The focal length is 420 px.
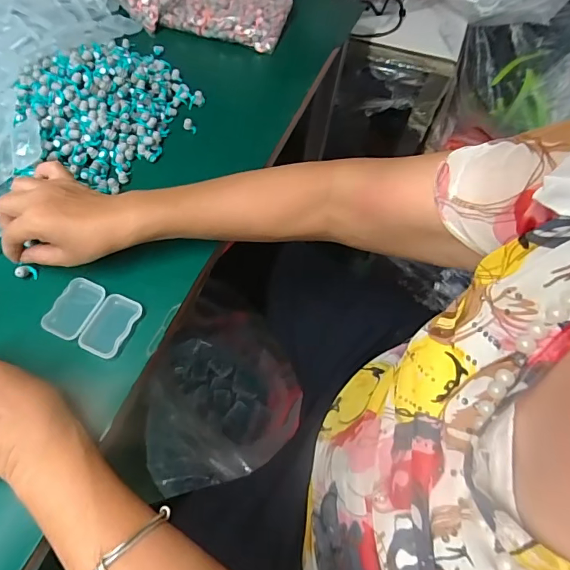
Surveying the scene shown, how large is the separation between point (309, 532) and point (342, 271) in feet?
1.01

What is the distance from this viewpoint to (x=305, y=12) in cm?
66.3

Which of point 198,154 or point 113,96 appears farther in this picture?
point 198,154

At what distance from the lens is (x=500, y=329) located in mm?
282

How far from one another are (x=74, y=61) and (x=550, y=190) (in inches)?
18.78

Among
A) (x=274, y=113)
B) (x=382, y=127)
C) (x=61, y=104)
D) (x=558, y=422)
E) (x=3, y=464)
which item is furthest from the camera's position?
(x=382, y=127)

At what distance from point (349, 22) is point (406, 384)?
61.6 centimetres

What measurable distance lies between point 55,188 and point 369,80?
708 millimetres

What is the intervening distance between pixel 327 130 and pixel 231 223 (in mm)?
632

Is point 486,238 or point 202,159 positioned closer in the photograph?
point 486,238

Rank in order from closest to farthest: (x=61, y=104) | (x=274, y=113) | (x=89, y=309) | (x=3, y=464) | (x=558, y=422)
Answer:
1. (x=558, y=422)
2. (x=3, y=464)
3. (x=89, y=309)
4. (x=61, y=104)
5. (x=274, y=113)

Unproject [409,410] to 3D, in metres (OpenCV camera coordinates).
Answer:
(0.089, 0.090, 0.334)

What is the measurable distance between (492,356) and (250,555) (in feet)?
1.10

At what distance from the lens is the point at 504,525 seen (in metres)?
0.22

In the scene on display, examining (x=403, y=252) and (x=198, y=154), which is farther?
(x=198, y=154)

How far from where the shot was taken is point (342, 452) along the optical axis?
40.8cm

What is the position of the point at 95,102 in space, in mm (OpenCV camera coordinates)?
(-218, -209, 441)

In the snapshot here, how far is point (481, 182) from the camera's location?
0.29 metres

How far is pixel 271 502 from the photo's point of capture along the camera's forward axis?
49.1 centimetres

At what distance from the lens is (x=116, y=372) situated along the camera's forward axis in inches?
14.08

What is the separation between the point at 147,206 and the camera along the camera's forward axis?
0.35m

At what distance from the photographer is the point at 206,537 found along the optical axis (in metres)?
0.47

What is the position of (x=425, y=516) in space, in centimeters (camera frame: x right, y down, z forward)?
(8.0, 13.5, 27.6)
